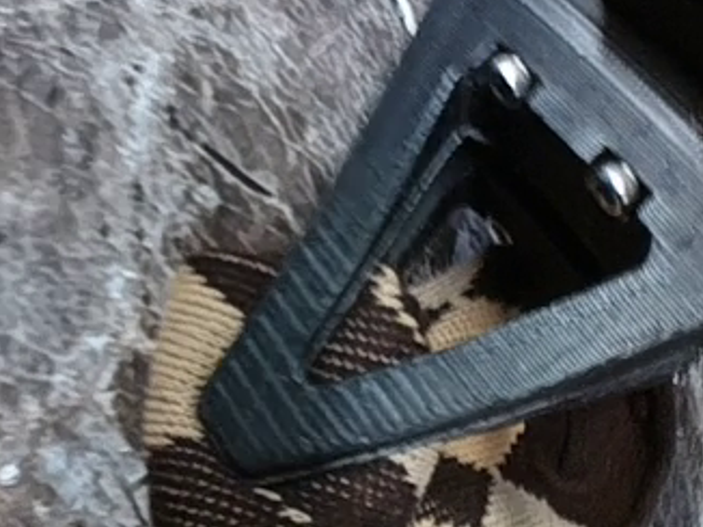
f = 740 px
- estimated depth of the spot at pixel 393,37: 186 mm
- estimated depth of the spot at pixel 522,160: 106 mm
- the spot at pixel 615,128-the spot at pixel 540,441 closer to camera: The spot at pixel 615,128
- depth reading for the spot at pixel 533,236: 117 mm
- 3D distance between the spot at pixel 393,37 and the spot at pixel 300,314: 109 mm
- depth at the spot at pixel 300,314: 101 mm
